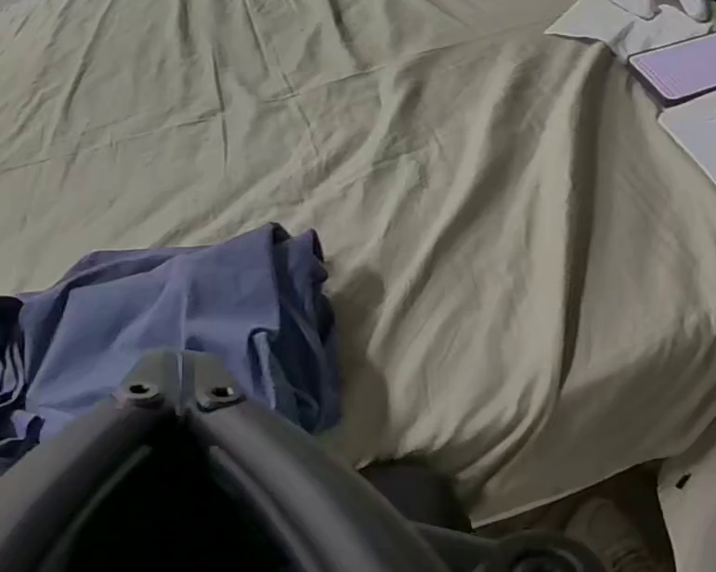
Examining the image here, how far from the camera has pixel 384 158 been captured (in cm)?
43.1

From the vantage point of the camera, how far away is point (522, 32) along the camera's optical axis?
0.522 metres

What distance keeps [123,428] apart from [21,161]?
544 mm

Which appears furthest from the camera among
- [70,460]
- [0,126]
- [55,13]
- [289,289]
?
[55,13]

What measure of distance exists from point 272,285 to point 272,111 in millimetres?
262

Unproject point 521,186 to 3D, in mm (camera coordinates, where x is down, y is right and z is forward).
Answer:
(-68, 126, 393)

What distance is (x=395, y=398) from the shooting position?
1.010 ft

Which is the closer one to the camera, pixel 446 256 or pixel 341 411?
pixel 341 411

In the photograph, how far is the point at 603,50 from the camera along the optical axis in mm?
475

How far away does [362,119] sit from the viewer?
46.6cm

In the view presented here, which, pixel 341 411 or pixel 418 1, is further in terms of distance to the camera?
pixel 418 1

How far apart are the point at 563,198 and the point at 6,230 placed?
1.567 ft

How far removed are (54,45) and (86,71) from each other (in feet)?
0.565

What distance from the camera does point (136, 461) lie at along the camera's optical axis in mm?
80

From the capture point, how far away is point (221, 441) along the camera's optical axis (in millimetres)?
87

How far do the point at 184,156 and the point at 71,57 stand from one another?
0.375m

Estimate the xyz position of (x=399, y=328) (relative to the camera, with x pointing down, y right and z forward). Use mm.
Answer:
(26, 26, 335)

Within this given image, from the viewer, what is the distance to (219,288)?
11.36 inches

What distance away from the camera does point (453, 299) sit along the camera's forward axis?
343 mm

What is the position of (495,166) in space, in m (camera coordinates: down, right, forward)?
(-0.087, 0.111, 0.408)

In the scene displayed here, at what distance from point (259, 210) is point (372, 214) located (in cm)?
9.0

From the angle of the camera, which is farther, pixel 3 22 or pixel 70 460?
pixel 3 22

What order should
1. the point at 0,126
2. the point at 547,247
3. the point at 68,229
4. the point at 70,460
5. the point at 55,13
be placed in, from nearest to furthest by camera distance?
the point at 70,460, the point at 547,247, the point at 68,229, the point at 0,126, the point at 55,13
